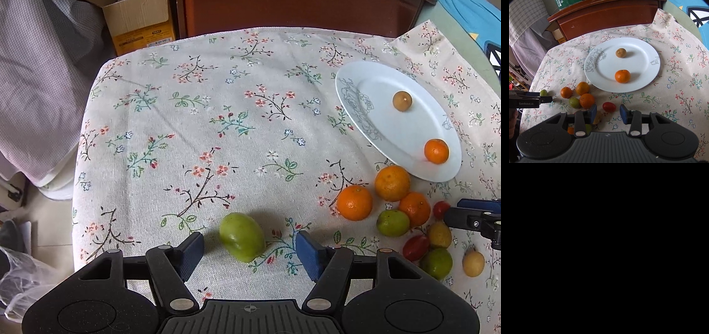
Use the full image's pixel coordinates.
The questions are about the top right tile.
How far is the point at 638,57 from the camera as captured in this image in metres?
0.240

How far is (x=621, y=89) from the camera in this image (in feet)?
0.629

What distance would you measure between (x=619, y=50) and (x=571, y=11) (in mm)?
258

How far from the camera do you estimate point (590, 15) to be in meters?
0.293

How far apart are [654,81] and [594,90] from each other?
14.1cm

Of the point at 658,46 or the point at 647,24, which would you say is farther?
the point at 647,24

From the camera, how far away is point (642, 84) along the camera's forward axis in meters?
0.186

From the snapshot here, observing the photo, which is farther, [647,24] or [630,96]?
[647,24]

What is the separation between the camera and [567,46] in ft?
1.220

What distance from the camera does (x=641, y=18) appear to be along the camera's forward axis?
0.963ft

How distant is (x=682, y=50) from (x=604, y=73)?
25.4cm

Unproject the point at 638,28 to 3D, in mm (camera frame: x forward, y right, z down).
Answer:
(317, 126, -230)

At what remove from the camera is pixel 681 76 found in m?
0.182

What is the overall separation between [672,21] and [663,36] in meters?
0.077

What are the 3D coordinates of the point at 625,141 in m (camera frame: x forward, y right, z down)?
(0.049, 0.011, 0.035)

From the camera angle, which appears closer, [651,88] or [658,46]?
[651,88]

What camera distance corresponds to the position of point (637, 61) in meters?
0.233
